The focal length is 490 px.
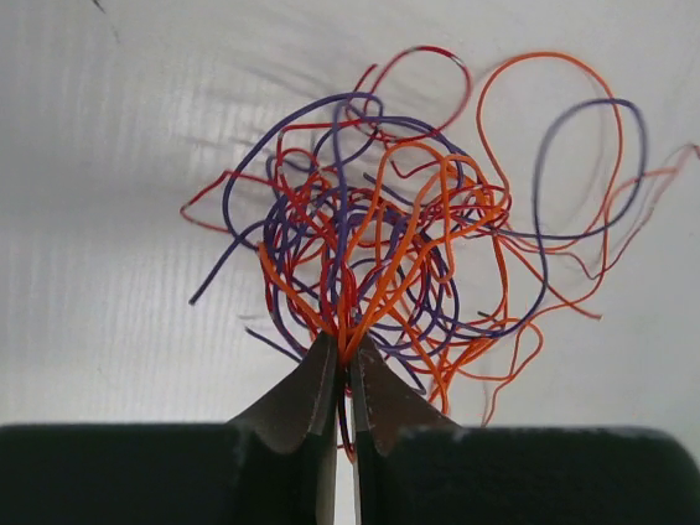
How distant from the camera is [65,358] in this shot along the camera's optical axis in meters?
0.181

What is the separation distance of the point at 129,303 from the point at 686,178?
1.094 ft

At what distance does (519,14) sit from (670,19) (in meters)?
0.101

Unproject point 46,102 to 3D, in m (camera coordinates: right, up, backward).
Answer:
(-0.098, 0.052, -0.153)

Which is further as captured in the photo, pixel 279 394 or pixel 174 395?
pixel 174 395

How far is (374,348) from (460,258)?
0.458 feet

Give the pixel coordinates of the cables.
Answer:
[384,251]

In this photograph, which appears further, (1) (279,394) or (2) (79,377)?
(2) (79,377)

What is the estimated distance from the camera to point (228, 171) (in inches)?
7.28

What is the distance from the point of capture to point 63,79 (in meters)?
0.153

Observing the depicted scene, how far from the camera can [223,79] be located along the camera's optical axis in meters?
0.174

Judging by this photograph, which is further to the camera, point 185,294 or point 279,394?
point 185,294

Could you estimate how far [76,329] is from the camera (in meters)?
0.179

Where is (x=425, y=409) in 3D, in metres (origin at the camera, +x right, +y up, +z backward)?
(0.013, -0.026, -0.083)

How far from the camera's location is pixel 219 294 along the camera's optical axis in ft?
0.654

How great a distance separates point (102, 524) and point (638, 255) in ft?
1.154

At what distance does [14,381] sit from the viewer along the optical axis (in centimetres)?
17.6

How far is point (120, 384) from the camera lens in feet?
0.636
